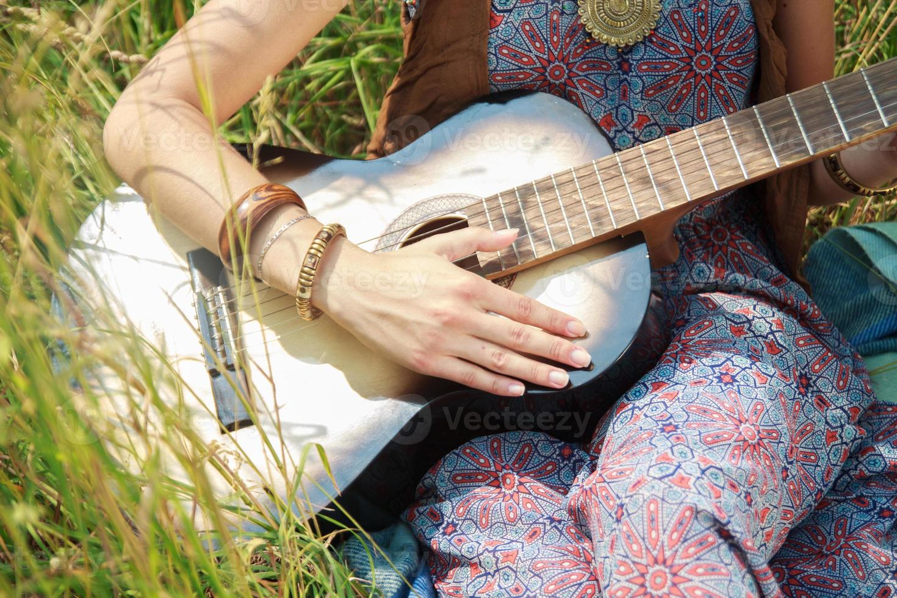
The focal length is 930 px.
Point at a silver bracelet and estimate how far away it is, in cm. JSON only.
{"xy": [274, 240], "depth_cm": 67.8}
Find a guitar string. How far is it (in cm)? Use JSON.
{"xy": [658, 170], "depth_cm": 68.6}
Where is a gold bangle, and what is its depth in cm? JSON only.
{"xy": [312, 270], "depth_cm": 66.7}
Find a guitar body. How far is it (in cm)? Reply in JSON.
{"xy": [321, 349], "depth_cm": 70.0}
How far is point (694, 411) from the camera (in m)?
0.618
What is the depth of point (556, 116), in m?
0.732
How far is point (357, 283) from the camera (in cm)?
67.3
